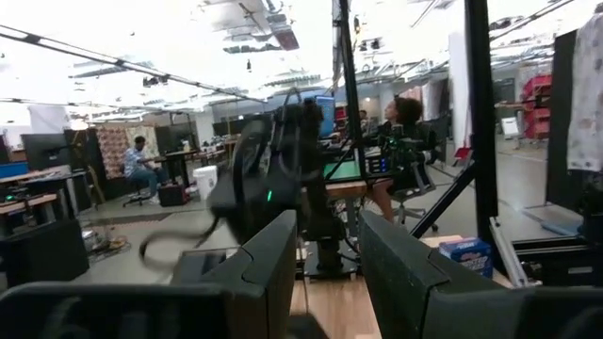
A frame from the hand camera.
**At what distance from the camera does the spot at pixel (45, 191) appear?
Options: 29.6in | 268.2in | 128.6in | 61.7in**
128.6in

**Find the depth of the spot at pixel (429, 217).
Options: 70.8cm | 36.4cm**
70.8cm

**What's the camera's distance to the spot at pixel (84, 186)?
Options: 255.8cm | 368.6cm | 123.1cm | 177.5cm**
368.6cm

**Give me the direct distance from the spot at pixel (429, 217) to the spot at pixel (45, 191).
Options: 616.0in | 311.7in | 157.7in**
157.7in

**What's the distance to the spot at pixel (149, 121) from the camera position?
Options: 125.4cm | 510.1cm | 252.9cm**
510.1cm

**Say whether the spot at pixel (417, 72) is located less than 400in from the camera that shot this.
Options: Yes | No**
Yes

